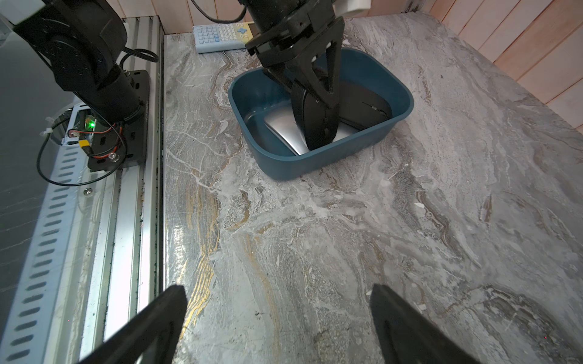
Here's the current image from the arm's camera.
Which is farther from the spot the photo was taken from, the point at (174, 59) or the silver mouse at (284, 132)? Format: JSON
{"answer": "point at (174, 59)"}
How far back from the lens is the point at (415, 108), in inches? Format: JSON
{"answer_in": 14.8}
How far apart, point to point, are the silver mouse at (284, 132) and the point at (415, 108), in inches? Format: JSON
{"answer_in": 10.3}
